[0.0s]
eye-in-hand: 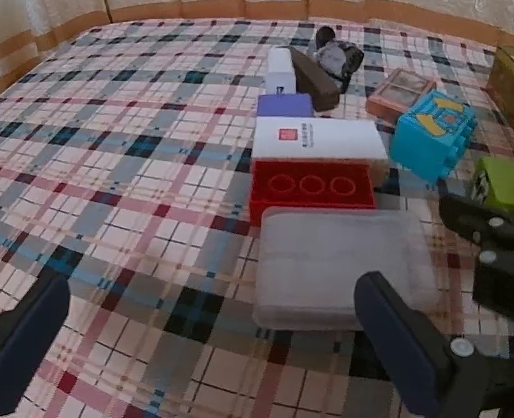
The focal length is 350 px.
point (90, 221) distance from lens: 18.9 cm
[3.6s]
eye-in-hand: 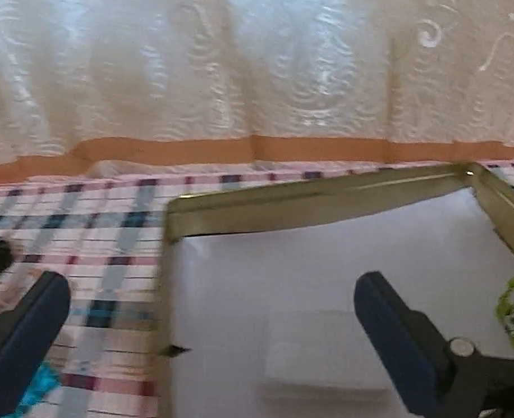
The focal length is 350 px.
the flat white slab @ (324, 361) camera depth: 18.2 cm
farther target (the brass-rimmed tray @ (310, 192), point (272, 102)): Point (272, 102)
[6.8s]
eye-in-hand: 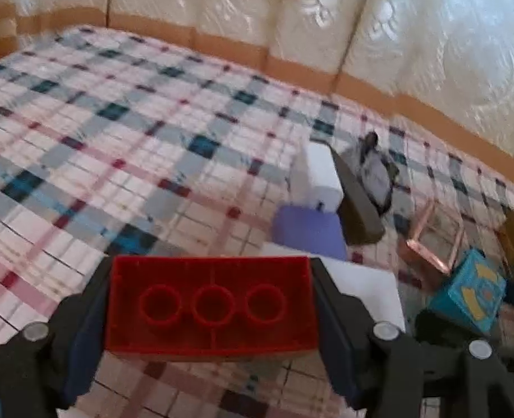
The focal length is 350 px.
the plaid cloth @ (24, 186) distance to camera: 17.5 cm
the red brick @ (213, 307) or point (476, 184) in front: The red brick @ (213, 307)
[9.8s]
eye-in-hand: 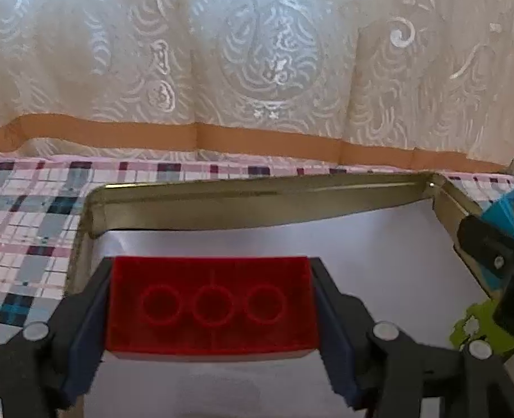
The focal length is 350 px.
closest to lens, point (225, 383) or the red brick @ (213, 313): The red brick @ (213, 313)
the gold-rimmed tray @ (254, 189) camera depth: 24.0 cm
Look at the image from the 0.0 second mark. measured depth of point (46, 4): 41.0 cm
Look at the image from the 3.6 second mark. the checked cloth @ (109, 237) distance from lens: 27.8 cm
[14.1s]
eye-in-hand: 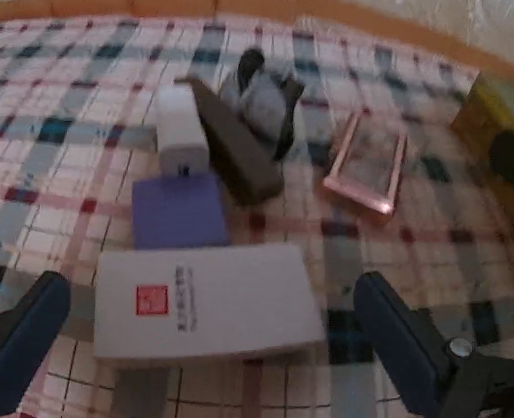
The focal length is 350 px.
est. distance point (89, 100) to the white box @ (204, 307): 17.2 cm
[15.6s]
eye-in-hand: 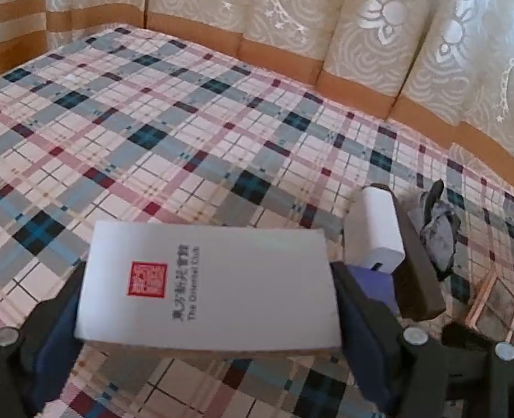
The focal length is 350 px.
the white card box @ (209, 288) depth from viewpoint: 9.6 cm
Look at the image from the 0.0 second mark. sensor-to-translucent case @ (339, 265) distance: 14.0 cm
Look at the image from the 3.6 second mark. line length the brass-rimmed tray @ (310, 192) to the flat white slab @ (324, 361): 13.1 cm
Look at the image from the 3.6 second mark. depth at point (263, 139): 36.5 cm
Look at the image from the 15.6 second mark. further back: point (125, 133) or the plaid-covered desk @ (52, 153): Point (125, 133)
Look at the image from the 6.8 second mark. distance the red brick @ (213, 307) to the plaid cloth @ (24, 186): 15.3 cm
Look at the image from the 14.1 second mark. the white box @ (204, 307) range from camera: 11.0 cm
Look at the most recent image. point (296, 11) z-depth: 31.1 cm
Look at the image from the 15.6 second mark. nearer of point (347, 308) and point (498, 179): Point (347, 308)
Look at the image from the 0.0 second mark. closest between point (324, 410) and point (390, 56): Point (324, 410)
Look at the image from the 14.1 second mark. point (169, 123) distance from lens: 14.8 cm
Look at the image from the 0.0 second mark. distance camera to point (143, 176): 21.4 cm
